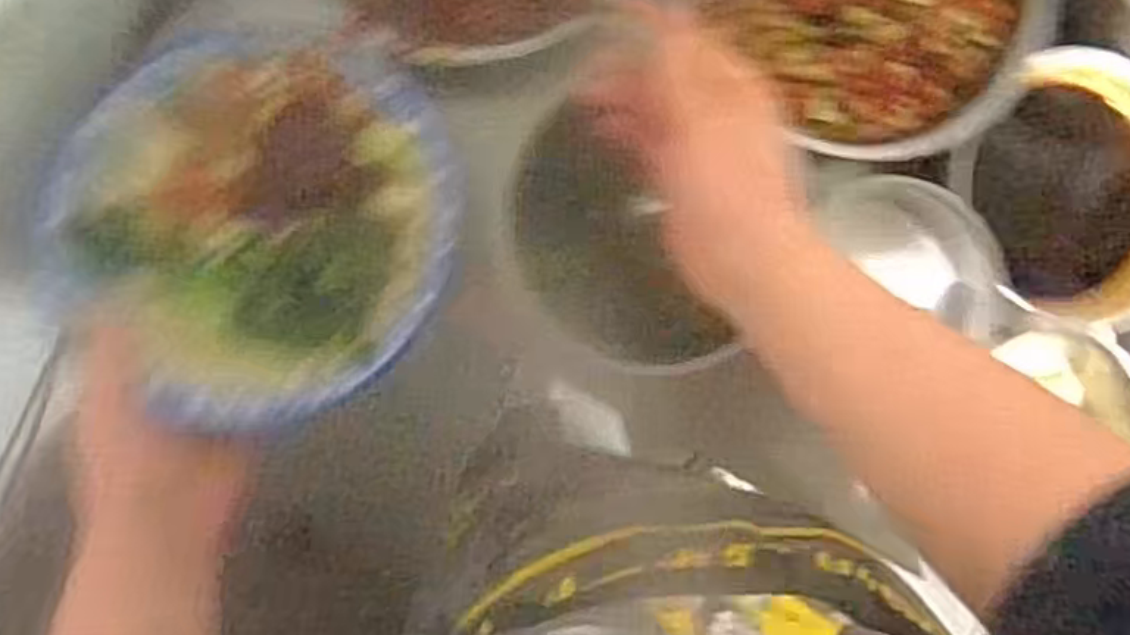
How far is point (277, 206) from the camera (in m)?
0.470
